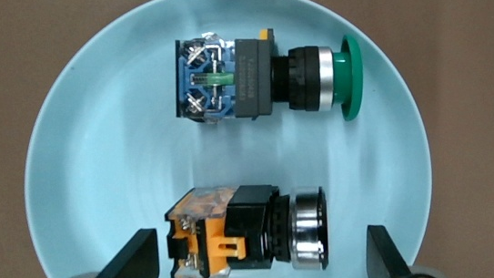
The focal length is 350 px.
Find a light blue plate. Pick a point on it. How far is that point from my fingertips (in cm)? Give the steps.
Where the fingertips would meet: pixel (264, 234), depth ≈ 16.4 cm
Light blue plate: pixel (113, 159), depth ≈ 17.2 cm
Ahead = object depth − fingertip depth = 17.2 − 16.4 = 0.8 cm
Right of the fingertips ≈ -7.5 cm
Down from the fingertips ≈ -3.3 cm
Total distance = √(ahead² + right² + down²) = √(0.8² + (-7.5)² + (-3.3)²) = 8.2 cm
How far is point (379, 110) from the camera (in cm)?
17.2
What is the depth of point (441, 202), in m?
0.186
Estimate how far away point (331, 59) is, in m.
0.149
